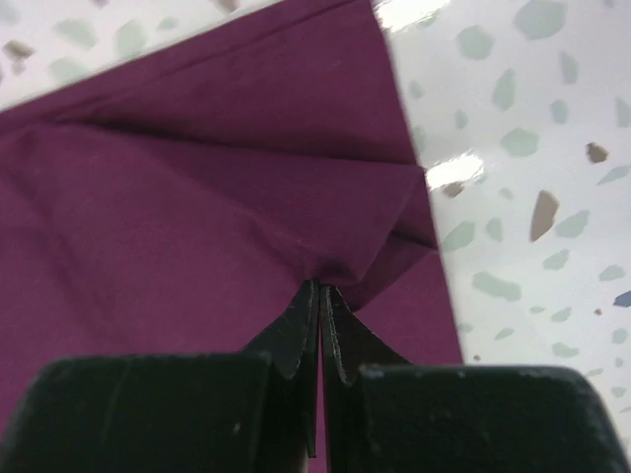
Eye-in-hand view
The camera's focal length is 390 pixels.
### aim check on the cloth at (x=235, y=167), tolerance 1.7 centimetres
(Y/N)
N

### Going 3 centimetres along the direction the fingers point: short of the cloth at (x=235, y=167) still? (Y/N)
Y

